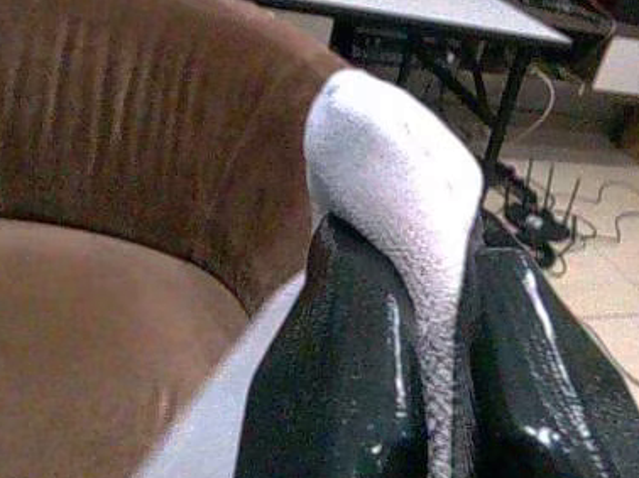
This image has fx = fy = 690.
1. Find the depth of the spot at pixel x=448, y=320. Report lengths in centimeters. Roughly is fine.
roughly 7 centimetres
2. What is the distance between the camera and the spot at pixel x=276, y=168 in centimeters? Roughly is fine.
roughly 90 centimetres
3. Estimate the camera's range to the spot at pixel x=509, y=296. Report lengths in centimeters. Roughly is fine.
roughly 7 centimetres
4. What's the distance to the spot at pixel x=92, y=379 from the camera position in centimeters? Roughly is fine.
roughly 78 centimetres
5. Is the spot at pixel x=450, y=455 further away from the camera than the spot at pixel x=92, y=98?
no
